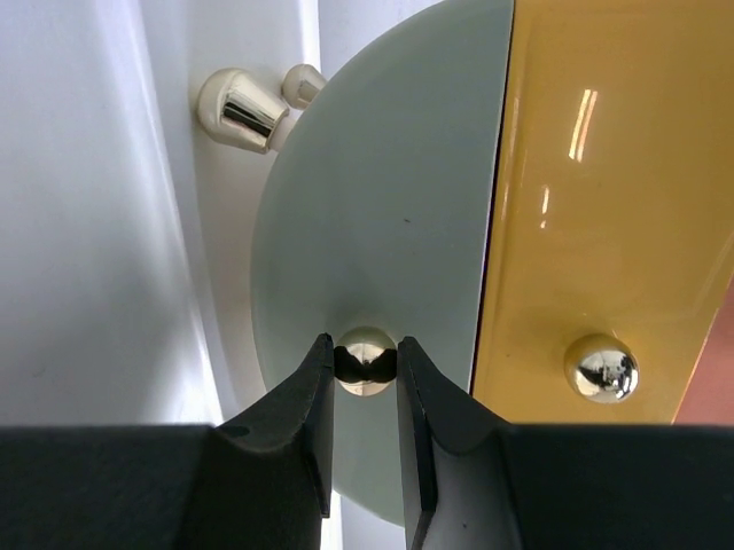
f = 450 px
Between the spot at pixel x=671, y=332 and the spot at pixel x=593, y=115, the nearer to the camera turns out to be the spot at pixel x=593, y=115.
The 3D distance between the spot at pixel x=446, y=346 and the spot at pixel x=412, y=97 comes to 8.2 cm.
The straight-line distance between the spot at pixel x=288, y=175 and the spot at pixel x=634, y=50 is 10.2 cm.
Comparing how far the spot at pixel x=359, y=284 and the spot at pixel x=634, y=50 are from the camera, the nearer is the spot at pixel x=634, y=50.
